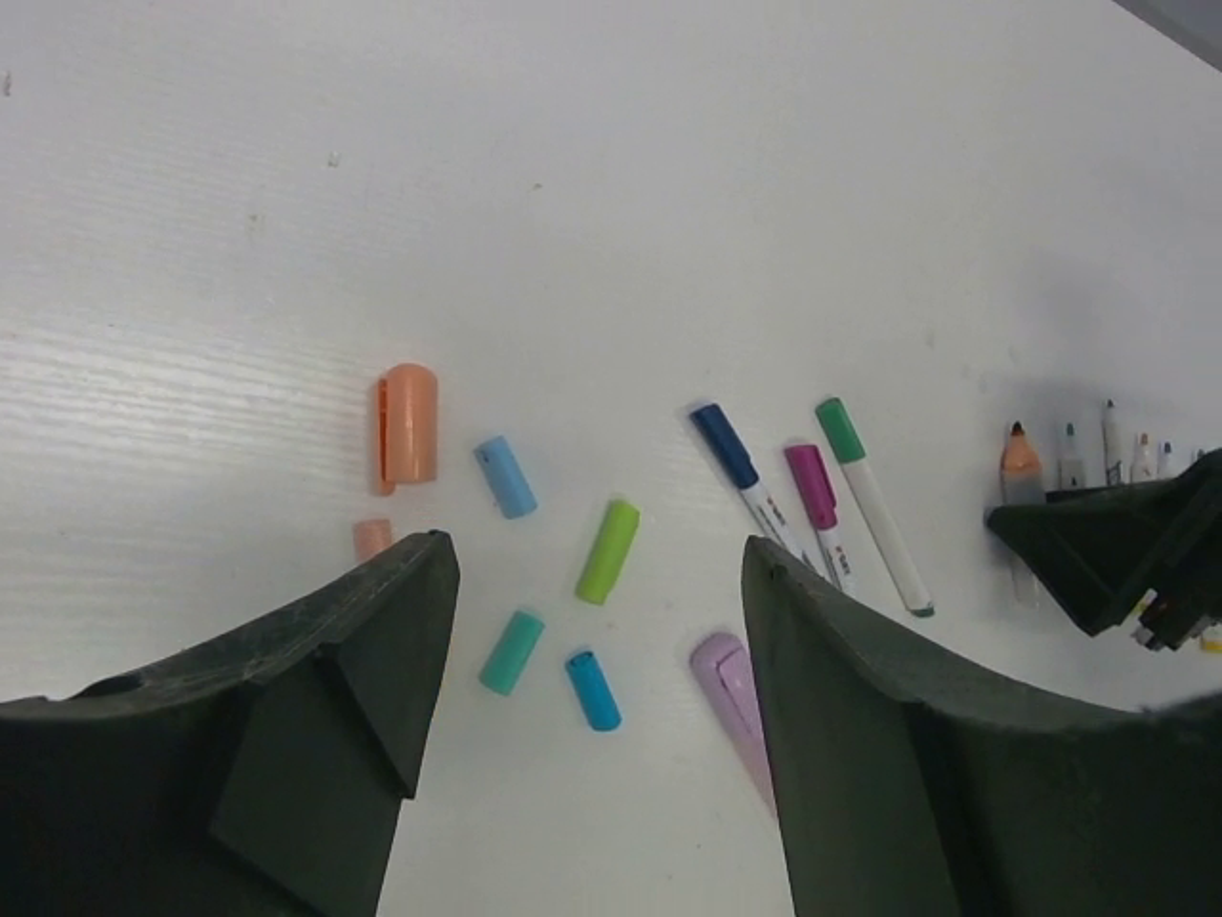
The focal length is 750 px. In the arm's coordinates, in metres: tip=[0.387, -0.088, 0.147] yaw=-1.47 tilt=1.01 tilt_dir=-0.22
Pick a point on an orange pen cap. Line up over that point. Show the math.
Orange pen cap: pixel (405, 444)
Where the gripper would land: (442, 523)
Offset right in the image: about -0.017 m
Offset up in the image: about 0.027 m
Image right, in the arm's axes = (cos(yaw), sin(yaw)) = (cos(-1.47), sin(-1.47)) = (0.101, -0.995)
Image up, in the arm's axes = (-sin(yaw), cos(yaw)) = (0.995, 0.101)
Move = offset right * image right + offset up * image up = -0.017 * (0.101, -0.995) + 0.027 * (0.995, 0.101) = (0.025, 0.020) m
New position = tip + move = (0.387, -0.088) + (0.025, 0.020) = (0.412, -0.068) m
Distance to move = sqrt(0.025^2 + 0.020^2) = 0.032 m
Lined up before moving (within 0.02 m)? 0.032 >= 0.02, so no
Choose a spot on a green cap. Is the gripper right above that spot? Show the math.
Green cap: pixel (833, 419)
Where the gripper would land: (442, 523)
Offset right in the image: about 0.180 m
Offset up in the image: about 0.047 m
Image right, in the arm's axes = (cos(yaw), sin(yaw)) = (cos(-1.47), sin(-1.47)) = (0.101, -0.995)
Image up, in the arm's axes = (-sin(yaw), cos(yaw)) = (0.995, 0.101)
Move = offset right * image right + offset up * image up = 0.180 * (0.101, -0.995) + 0.047 * (0.995, 0.101) = (0.065, -0.174) m
New position = tip + move = (0.387, -0.088) + (0.065, -0.174) = (0.452, -0.262) m
Distance to move = sqrt(0.065^2 + (-0.174)^2) = 0.186 m
Lined up (within 0.02 m)? 0.186 >= 0.02, so no
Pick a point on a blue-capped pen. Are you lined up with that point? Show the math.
Blue-capped pen: pixel (711, 419)
Where the gripper would land: (442, 523)
Offset right in the image: about 0.110 m
Offset up in the image: about 0.043 m
Image right, in the arm's axes = (cos(yaw), sin(yaw)) = (cos(-1.47), sin(-1.47)) = (0.101, -0.995)
Image up, in the arm's axes = (-sin(yaw), cos(yaw)) = (0.995, 0.101)
Move = offset right * image right + offset up * image up = 0.110 * (0.101, -0.995) + 0.043 * (0.995, 0.101) = (0.054, -0.105) m
New position = tip + move = (0.387, -0.088) + (0.054, -0.105) = (0.441, -0.193) m
Distance to move = sqrt(0.054^2 + (-0.105)^2) = 0.118 m
Lined up (within 0.02 m)? 0.118 >= 0.02, so no
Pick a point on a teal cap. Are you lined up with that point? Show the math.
Teal cap: pixel (503, 669)
Where the gripper would land: (442, 523)
Offset right in the image: about 0.022 m
Offset up in the image: about -0.054 m
Image right, in the arm's axes = (cos(yaw), sin(yaw)) = (cos(-1.47), sin(-1.47)) = (0.101, -0.995)
Image up, in the arm's axes = (-sin(yaw), cos(yaw)) = (0.995, 0.101)
Move = offset right * image right + offset up * image up = 0.022 * (0.101, -0.995) + (-0.054) * (0.995, 0.101) = (-0.052, -0.027) m
New position = tip + move = (0.387, -0.088) + (-0.052, -0.027) = (0.335, -0.115) m
Distance to move = sqrt((-0.052)^2 + (-0.027)^2) = 0.059 m
Lined up (within 0.02 m)? 0.059 >= 0.02, so no
